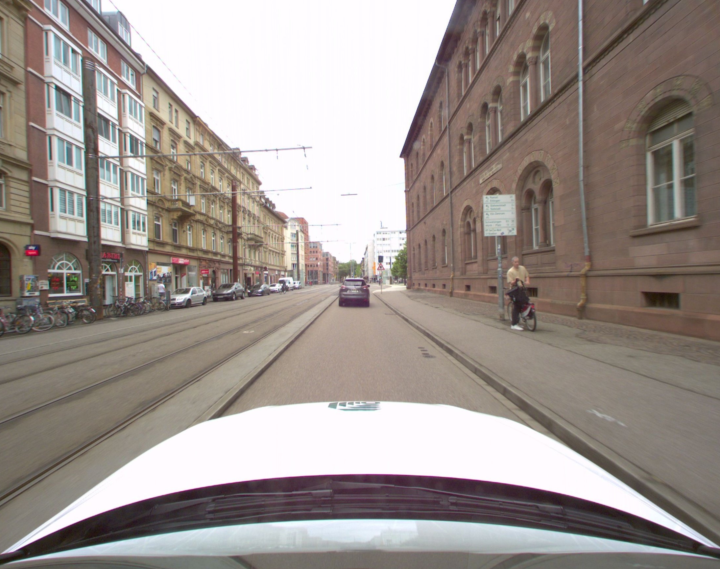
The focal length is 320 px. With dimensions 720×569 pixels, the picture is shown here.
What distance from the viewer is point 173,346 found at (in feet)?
22.4

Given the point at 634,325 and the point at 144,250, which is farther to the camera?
the point at 144,250

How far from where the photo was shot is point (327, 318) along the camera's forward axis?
39.4 feet

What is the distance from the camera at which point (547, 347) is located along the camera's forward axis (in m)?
5.93

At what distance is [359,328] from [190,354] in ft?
15.6

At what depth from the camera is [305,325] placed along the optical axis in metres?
9.92

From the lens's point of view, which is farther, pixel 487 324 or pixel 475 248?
pixel 475 248

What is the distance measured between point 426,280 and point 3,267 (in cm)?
2837

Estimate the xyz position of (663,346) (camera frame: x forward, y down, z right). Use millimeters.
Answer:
(5804, 1067, 5317)

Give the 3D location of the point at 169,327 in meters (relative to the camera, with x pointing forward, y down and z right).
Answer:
(9.78, 1.32, -5.99)

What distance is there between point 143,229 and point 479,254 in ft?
78.4

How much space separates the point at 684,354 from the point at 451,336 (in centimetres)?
388

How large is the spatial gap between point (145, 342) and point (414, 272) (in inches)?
1267

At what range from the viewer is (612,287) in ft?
28.4

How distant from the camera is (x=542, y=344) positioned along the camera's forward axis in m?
6.22

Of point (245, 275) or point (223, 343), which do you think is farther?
point (245, 275)

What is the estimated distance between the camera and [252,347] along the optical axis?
6.47 m

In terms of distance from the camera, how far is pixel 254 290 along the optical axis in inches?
1474

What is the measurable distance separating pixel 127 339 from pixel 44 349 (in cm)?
148

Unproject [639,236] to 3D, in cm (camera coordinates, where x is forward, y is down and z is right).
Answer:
(793, -115, 674)

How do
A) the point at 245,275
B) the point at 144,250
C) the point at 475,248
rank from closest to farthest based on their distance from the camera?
the point at 475,248 < the point at 144,250 < the point at 245,275

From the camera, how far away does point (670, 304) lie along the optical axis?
7.48 meters

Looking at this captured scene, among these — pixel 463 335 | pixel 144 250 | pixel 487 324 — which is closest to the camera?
pixel 463 335
